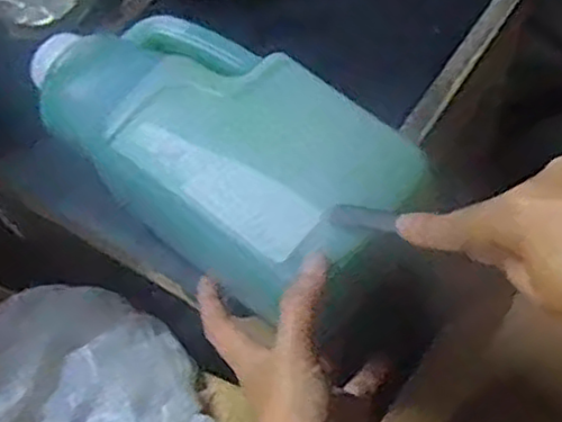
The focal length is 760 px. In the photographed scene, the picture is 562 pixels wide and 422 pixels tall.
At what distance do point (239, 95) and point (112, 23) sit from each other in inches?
9.62

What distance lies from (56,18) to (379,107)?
261 millimetres

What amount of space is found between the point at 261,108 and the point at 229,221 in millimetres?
66

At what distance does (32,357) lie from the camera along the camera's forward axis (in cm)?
56.6

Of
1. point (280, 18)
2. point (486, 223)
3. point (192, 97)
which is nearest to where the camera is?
point (486, 223)

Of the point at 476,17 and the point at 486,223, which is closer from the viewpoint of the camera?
the point at 486,223

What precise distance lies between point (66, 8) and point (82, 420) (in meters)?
0.316

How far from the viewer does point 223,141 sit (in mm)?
422

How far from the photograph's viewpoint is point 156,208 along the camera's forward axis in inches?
18.11

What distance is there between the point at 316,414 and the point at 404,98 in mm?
339

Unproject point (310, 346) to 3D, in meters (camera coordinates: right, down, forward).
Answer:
(0.015, 0.066, 0.366)

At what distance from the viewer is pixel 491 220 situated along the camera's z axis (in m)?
0.308

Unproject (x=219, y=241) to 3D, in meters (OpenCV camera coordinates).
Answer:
(-0.033, 0.017, 0.425)

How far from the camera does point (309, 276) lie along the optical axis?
379 millimetres

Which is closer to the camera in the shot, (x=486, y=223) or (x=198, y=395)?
(x=486, y=223)

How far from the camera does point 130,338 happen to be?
594mm

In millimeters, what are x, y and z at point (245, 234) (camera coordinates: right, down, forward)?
(-18, 13, 402)

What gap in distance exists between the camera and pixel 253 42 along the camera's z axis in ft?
2.065

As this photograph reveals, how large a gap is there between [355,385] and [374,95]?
275mm

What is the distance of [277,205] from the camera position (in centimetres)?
40.3

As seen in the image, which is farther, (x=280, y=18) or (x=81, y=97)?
(x=280, y=18)

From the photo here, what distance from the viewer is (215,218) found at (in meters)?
0.414

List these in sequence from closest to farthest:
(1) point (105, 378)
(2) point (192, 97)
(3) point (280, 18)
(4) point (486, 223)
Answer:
(4) point (486, 223)
(2) point (192, 97)
(1) point (105, 378)
(3) point (280, 18)
